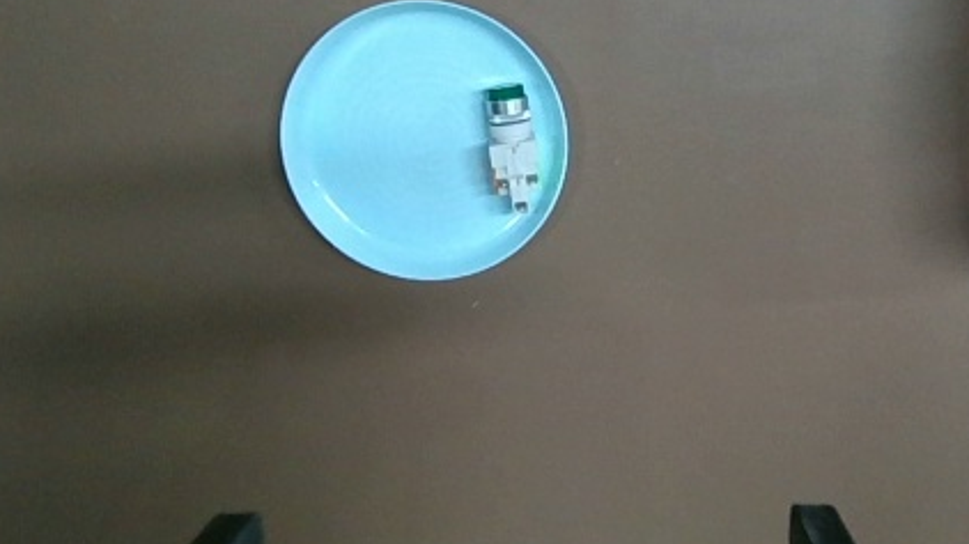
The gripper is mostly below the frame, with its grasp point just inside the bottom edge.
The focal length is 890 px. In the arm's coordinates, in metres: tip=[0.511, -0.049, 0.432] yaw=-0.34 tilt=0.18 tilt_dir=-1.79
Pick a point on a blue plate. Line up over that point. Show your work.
Blue plate: pixel (384, 138)
Where the gripper would land: (558, 118)
Error right in the picture: about -0.115 m
Error up in the picture: about -0.012 m
Picture right, in the arm's axes = (cos(yaw), sin(yaw)) = (cos(-0.34), sin(-0.34)) = (0.943, -0.333)
Picture up, in the arm's axes = (-sin(yaw), cos(yaw)) = (0.333, 0.943)
Move = error right * picture right + error up * picture up = -0.115 * (0.943, -0.333) + (-0.012) * (0.333, 0.943) = (-0.112, 0.027) m
Target = tip + move = (0.511, -0.049) + (-0.112, 0.027) = (0.399, -0.022) m
Length of the move = sqrt((-0.112)^2 + 0.027^2) = 0.115 m
Lined up to begin with (within 0.02 m)? 0.115 >= 0.02, so no
